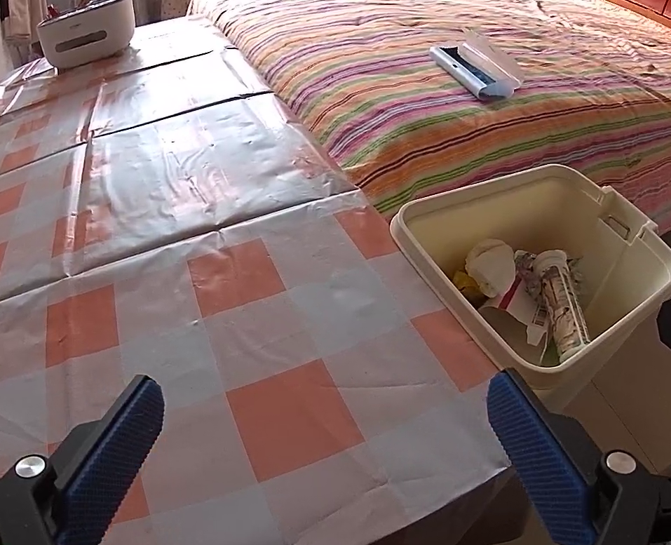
pixel (46, 231) camera depth (cm) = 32.5
range to pixel (505, 22) (cm) = 82.8
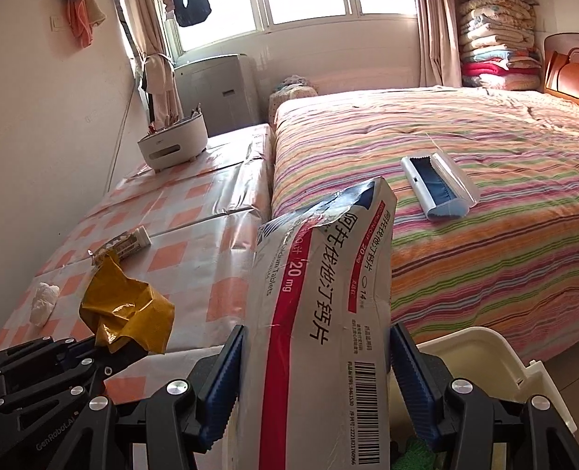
pixel (168, 331) camera depth (cm) = 15.2
range to pixel (185, 426) (cm) = 6.0
